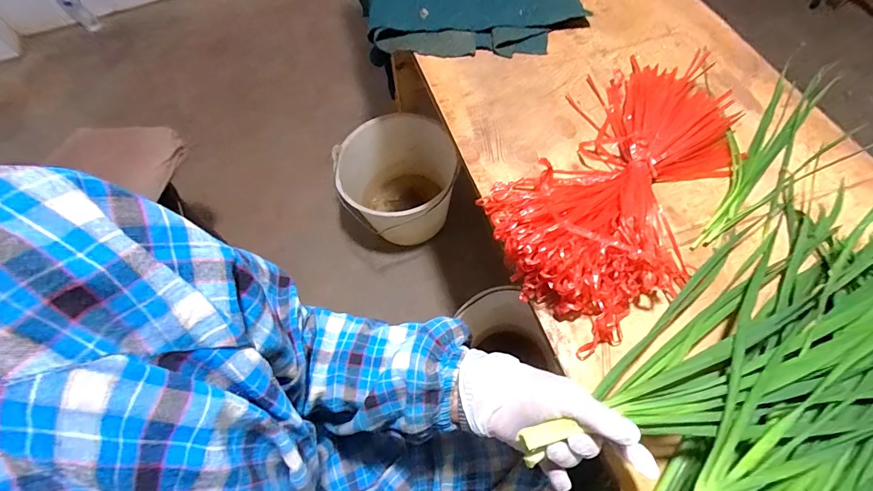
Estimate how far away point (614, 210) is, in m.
0.436
